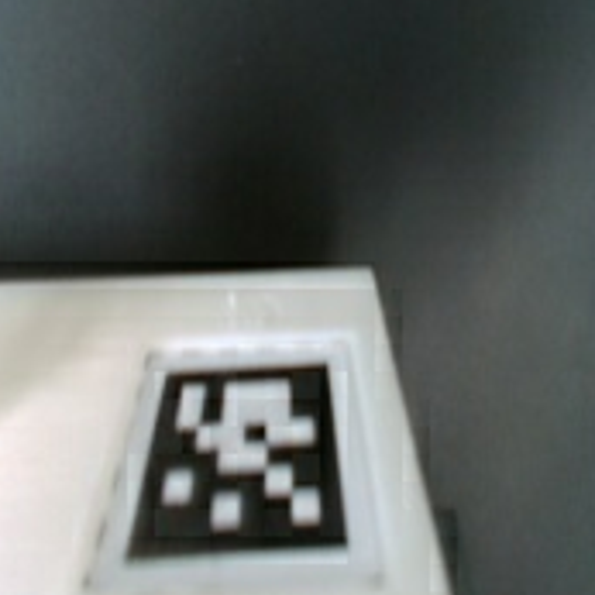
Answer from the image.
Relative to the camera, the point at 462,555 sits at a depth of 12.0 centimeters.
The estimated distance from the point at 42,173 to the point at 280,190 is 4.1 centimeters.
In this image, the depth of the point at 421,294 is roughly 10.6 centimeters.
The distance from the camera to the point at 42,173 is 9.5 centimeters.
The point at 204,245 sits 10.0 centimeters from the camera.
From where the picture was taken, the point at 404,294 is about 10.6 centimeters away.
